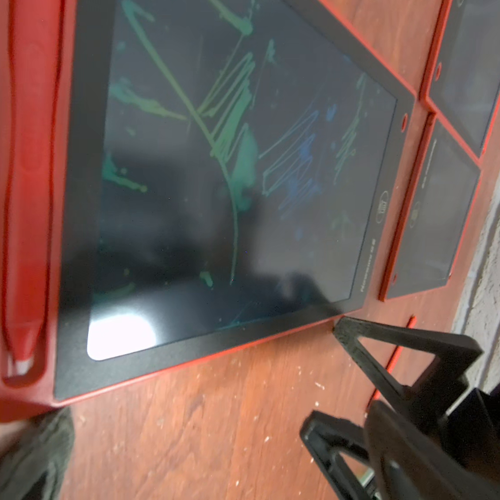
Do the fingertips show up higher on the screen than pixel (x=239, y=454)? yes
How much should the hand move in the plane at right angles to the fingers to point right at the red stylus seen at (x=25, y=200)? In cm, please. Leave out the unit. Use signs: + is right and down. -4.6, -6.5
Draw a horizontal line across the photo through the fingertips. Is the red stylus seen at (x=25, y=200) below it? no
